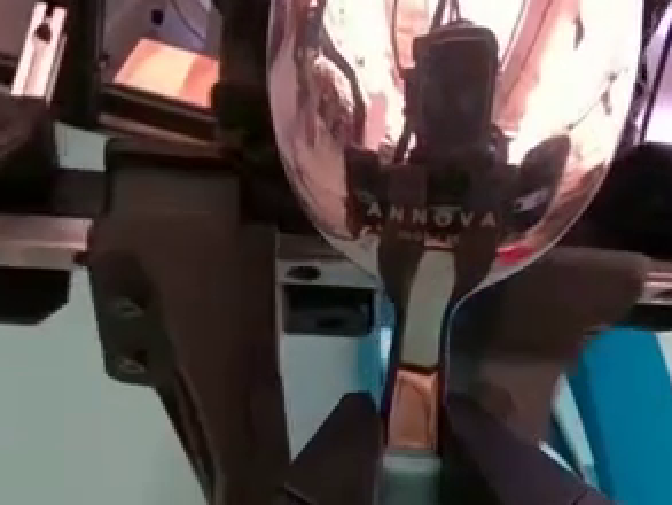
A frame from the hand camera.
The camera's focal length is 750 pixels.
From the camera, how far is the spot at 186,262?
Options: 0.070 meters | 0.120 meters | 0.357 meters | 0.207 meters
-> 0.120 meters
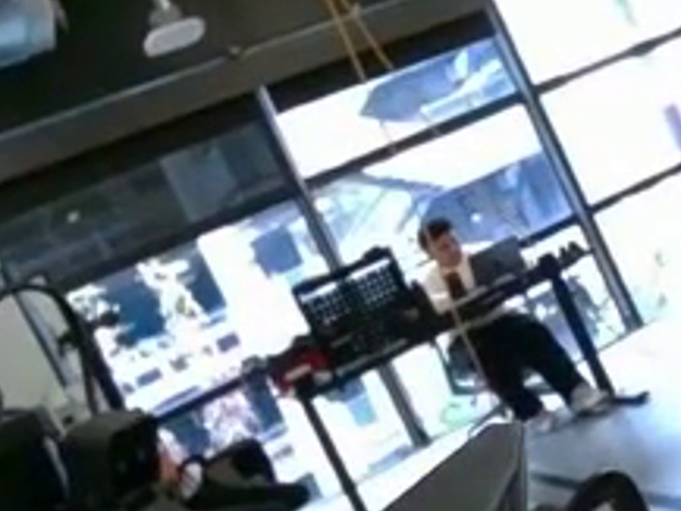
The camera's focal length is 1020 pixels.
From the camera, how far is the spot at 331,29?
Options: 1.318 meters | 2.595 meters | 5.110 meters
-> 5.110 meters
